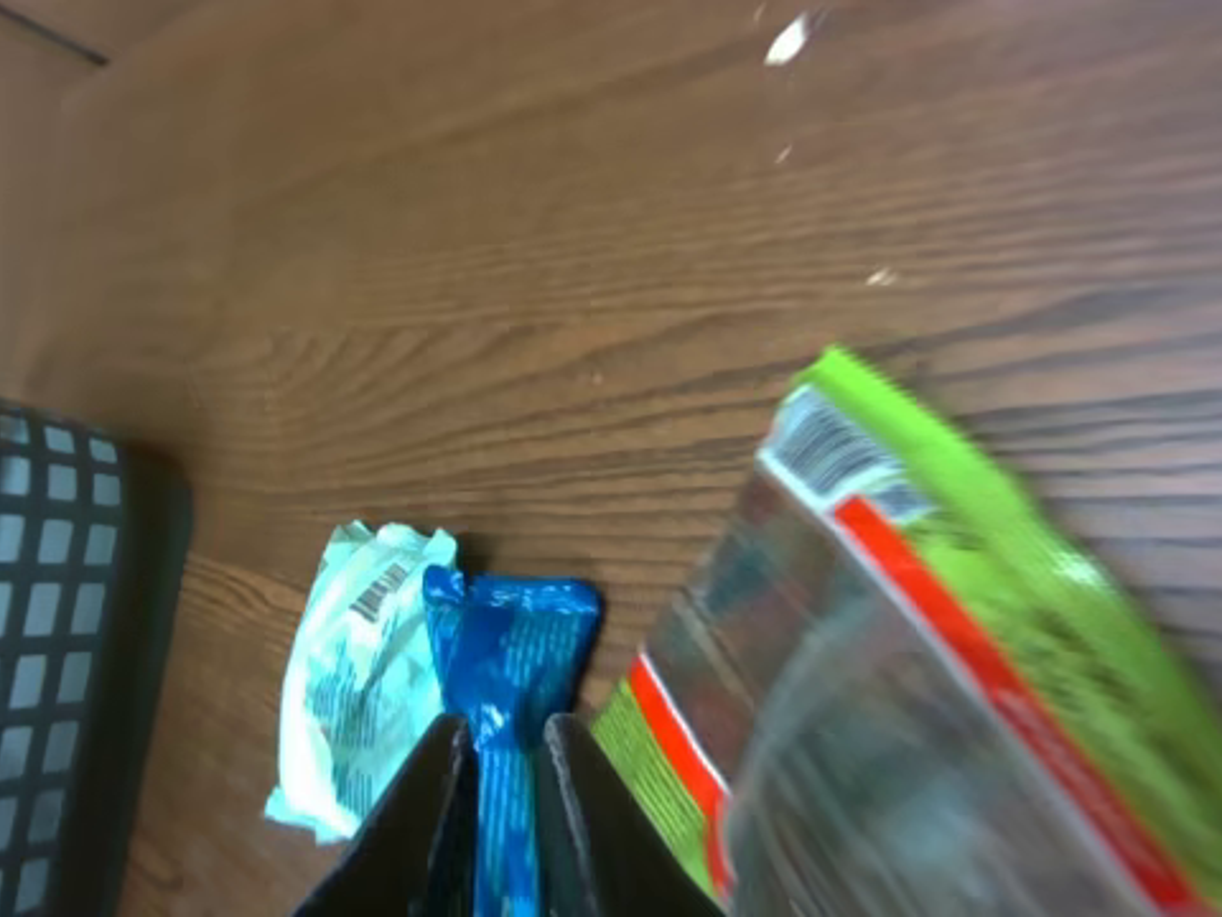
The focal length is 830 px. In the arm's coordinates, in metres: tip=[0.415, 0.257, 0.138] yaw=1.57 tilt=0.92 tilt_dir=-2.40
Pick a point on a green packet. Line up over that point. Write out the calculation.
Green packet: at (912, 734)
Where the gripper would land: (818, 702)
Gap right in the picture ~ 0.017 m
Gap up in the picture ~ -0.005 m
Picture right, in the arm's axes = (cos(yaw), sin(yaw)) = (cos(1.57), sin(1.57)) = (0.001, 1.000)
Picture up, in the arm's axes = (-sin(yaw), cos(yaw)) = (-1.000, 0.001)
Move = gap right * picture right + gap up * picture up = 0.017 * (0.001, 1.000) + (-0.005) * (-1.000, 0.001) = (0.005, 0.017) m
Goal = tip + move = (0.415, 0.257) + (0.005, 0.017) = (0.420, 0.274) m
Distance to move = sqrt(0.005**2 + 0.017**2) = 0.018 m
Already lined up (within 0.02 m)? 0.018 < 0.02, so yes
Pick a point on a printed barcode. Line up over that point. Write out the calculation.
Printed barcode: at (823, 449)
Where the gripper would land: (818, 702)
Gap right in the picture ~ -0.004 m
Gap up in the picture ~ 0.056 m
Picture right, in the arm's axes = (cos(yaw), sin(yaw)) = (cos(1.57), sin(1.57)) = (0.001, 1.000)
Picture up, in the arm's axes = (-sin(yaw), cos(yaw)) = (-1.000, 0.001)
Move = gap right * picture right + gap up * picture up = -0.004 * (0.001, 1.000) + 0.056 * (-1.000, 0.001) = (-0.056, -0.004) m
Goal = tip + move = (0.415, 0.257) + (-0.056, -0.004) = (0.359, 0.253) m
Distance to move = sqrt((-0.056)**2 + (-0.004)**2) = 0.056 m
Already lined up (within 0.02 m)? 0.056 >= 0.02, so no
